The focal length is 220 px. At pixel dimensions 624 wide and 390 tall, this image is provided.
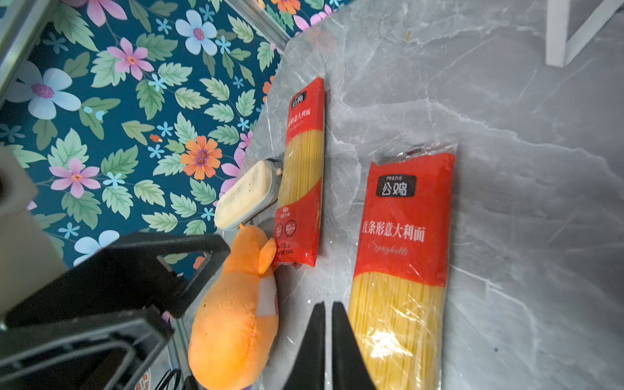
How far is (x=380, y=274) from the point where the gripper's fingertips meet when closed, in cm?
11.0

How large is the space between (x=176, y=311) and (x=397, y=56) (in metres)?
0.354

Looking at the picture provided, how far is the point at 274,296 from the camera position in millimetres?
286

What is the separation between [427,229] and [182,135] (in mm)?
580

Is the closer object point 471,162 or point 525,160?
point 525,160

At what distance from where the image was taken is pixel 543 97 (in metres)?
0.174

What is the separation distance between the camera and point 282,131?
1.492 ft

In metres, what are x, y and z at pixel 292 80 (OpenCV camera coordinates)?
(-0.078, -0.231, 0.500)

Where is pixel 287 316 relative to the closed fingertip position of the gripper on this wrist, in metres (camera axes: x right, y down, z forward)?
(-0.050, 0.109, 0.194)

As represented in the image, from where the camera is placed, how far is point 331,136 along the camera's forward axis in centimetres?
34.2

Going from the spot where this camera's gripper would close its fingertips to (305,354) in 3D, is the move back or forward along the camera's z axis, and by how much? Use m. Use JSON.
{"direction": "back", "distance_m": 0.030}

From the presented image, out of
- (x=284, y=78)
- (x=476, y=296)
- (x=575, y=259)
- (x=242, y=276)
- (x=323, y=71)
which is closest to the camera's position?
(x=575, y=259)

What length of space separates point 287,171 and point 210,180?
1.163ft

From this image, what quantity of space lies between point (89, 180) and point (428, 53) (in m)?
0.640

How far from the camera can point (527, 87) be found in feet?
0.603

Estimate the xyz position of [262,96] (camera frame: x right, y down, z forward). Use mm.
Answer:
(-190, -256, 648)

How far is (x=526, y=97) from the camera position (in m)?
0.182

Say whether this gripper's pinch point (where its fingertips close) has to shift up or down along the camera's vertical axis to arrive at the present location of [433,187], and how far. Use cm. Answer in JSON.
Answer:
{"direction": "up", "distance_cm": 5.1}

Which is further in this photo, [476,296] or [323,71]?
[323,71]

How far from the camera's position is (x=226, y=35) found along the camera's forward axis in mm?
563

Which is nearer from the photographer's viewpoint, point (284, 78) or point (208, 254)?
point (208, 254)

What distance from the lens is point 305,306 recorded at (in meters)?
0.273

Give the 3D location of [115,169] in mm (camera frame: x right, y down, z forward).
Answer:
(-448, -35, 460)

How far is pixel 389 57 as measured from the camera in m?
0.308

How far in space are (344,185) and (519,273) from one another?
0.185 meters

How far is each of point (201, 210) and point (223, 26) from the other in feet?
1.473

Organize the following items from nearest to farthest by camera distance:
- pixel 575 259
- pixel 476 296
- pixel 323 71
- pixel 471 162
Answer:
pixel 575 259, pixel 476 296, pixel 471 162, pixel 323 71
